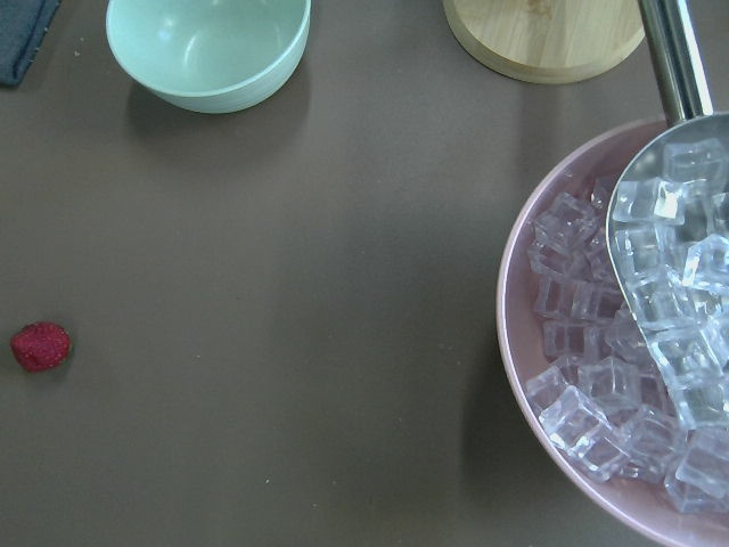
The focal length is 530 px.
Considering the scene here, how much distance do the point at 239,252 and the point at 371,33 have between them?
191 mm

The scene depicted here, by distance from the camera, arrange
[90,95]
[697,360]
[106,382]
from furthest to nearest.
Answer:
[90,95] > [106,382] > [697,360]

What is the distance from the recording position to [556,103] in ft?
1.203

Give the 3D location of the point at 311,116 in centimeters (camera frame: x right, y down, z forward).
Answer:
(-3.9, -11.1, 37.7)

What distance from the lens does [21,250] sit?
366mm

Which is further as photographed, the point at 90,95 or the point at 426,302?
the point at 90,95

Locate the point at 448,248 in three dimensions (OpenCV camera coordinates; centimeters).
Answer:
(5.4, -1.5, 34.5)

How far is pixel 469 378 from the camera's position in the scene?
322 millimetres

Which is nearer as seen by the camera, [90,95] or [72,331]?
[72,331]

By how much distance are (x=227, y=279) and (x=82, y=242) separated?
108 millimetres

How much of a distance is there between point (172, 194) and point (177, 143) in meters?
0.040

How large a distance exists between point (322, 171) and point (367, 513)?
0.221 m

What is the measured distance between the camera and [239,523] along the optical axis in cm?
31.1

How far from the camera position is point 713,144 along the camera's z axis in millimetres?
249

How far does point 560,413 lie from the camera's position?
0.249 metres

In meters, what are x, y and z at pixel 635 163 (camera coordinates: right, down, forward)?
(0.127, -0.051, 0.249)

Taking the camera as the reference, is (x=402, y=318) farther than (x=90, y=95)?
No

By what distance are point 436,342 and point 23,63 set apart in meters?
0.375

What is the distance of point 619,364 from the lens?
0.264 meters

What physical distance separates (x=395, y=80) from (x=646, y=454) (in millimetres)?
283

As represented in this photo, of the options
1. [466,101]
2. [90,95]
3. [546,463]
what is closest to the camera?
[546,463]

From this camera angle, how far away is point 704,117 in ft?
0.764

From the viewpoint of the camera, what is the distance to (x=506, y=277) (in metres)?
0.238
